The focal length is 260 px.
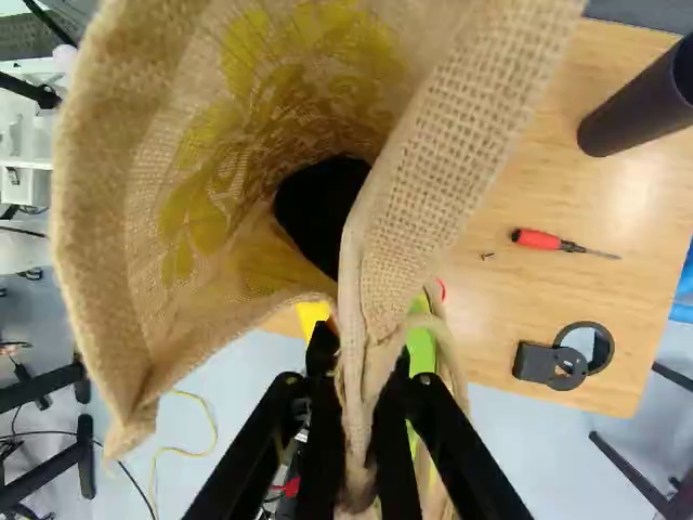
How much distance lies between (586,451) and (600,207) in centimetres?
131.2

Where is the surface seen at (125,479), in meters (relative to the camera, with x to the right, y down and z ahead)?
(-1.431, 1.294, 1.536)

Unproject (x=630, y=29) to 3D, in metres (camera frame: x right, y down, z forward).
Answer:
(0.421, -0.369, 0.362)

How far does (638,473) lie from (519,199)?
1212mm

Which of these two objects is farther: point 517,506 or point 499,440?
point 499,440

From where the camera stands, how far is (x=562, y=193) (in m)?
0.402

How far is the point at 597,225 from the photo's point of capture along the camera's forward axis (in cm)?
39.9

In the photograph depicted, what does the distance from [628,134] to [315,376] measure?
460mm

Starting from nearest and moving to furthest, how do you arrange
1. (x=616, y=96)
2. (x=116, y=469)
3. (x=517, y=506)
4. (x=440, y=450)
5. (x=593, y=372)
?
(x=517, y=506) → (x=440, y=450) → (x=616, y=96) → (x=593, y=372) → (x=116, y=469)

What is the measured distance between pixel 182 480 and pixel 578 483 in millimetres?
2059

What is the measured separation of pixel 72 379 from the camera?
4.604 ft

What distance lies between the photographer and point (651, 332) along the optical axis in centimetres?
40.0

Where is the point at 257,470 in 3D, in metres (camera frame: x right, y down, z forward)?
(-0.036, 0.072, 0.092)

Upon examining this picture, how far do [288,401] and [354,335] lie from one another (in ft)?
0.186

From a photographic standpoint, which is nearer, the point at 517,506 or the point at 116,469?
the point at 517,506

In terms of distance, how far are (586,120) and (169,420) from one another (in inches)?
81.10

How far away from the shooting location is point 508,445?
115.8 cm

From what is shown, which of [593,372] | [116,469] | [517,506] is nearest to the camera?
[517,506]

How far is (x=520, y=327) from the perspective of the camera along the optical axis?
16.98 inches

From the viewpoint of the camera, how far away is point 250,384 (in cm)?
132.2

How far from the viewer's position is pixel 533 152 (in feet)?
1.319

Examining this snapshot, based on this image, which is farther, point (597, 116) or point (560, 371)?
point (560, 371)

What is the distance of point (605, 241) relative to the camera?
398mm
